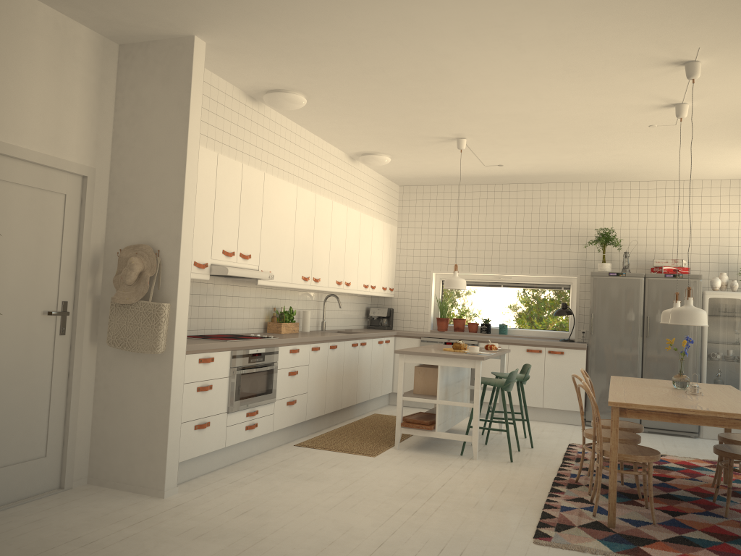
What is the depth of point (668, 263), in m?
7.241
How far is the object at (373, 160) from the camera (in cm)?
711.9
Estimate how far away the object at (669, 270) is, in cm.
727.4
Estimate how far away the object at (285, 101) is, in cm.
518.7
